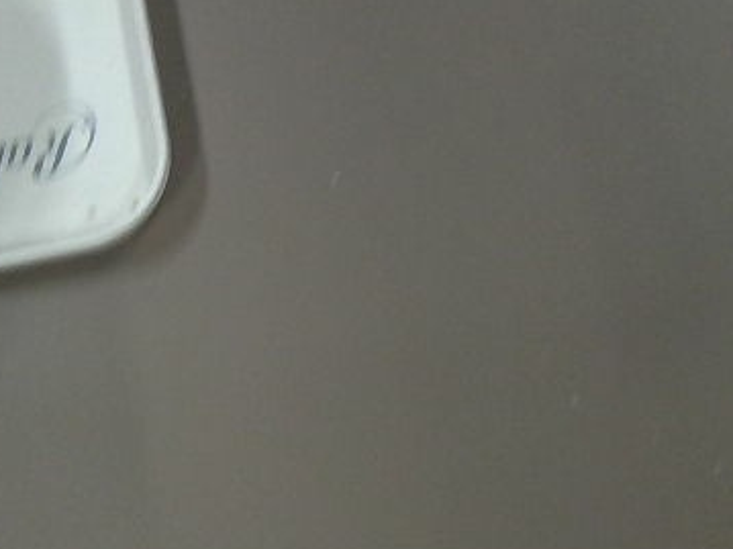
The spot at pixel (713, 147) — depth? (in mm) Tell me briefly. Roughly 303 mm from the viewpoint.
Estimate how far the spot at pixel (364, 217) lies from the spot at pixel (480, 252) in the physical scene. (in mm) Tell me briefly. About 39 mm apart.
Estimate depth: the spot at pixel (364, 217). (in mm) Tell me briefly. Maybe 313 mm.
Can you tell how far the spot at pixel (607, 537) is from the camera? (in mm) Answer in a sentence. It's 294 mm away.
